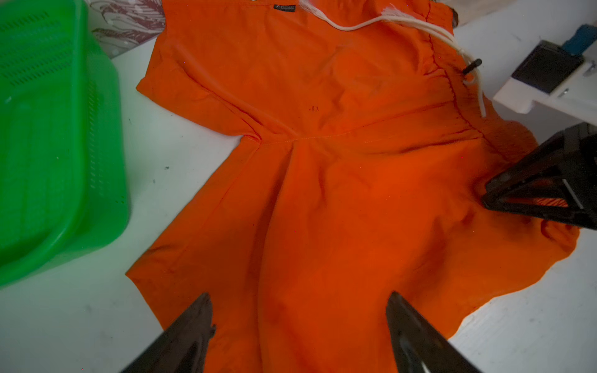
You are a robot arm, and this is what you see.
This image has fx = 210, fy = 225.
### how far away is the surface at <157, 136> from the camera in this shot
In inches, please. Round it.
That's 13 inches.

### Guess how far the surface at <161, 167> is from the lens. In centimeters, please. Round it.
About 30 centimeters from the camera.

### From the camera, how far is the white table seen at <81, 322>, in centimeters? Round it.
Roughly 24 centimeters.

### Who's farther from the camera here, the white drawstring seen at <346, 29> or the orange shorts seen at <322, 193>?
The white drawstring.

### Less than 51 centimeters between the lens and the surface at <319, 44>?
Yes

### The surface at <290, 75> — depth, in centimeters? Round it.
33 centimeters from the camera.

